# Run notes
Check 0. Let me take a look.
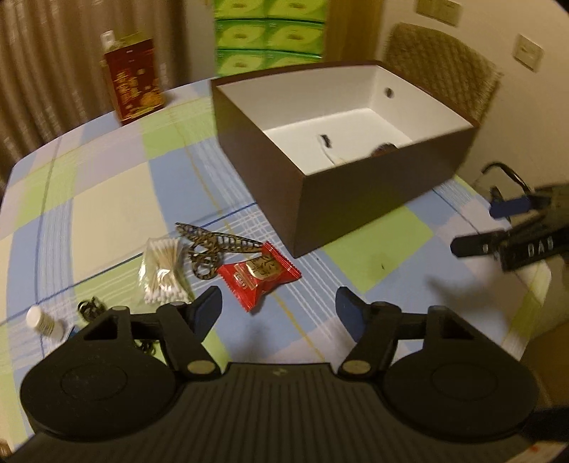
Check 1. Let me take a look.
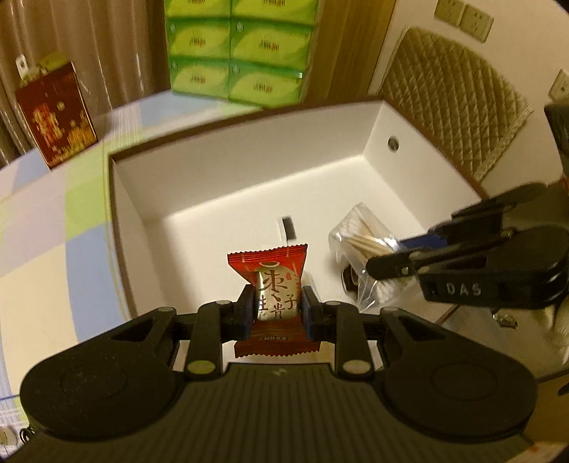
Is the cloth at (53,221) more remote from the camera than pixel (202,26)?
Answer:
No
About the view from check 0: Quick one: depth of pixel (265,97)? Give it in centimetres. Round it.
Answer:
Estimated at 38 centimetres.
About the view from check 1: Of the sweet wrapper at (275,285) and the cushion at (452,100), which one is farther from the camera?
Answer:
The cushion lies farther out.
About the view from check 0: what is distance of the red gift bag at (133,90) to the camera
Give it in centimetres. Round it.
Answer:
42 centimetres.
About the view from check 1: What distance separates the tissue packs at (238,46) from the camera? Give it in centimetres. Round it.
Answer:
It's about 36 centimetres away.
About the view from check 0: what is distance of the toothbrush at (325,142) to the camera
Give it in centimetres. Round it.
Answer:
It's 41 centimetres away.
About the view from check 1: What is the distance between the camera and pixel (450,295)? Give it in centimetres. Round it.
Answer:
The camera is 11 centimetres from pixel (450,295).
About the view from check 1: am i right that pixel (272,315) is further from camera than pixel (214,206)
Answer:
No
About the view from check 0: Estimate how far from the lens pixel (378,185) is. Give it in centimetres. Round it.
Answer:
Roughly 26 centimetres from the viewpoint.
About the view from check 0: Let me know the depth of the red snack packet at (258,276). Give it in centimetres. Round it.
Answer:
I'd say 24 centimetres.
